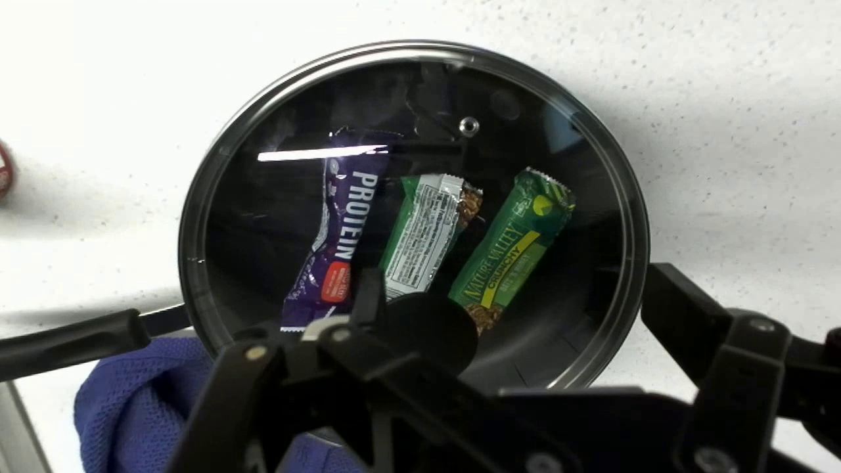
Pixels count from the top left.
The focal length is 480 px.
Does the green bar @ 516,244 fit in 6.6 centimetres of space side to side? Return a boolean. true
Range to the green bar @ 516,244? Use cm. 32.0 centimetres
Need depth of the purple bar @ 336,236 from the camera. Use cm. 30.7 centimetres
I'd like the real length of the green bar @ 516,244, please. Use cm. 10.4 centimetres
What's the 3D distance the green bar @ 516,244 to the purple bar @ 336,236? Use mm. 118 millimetres
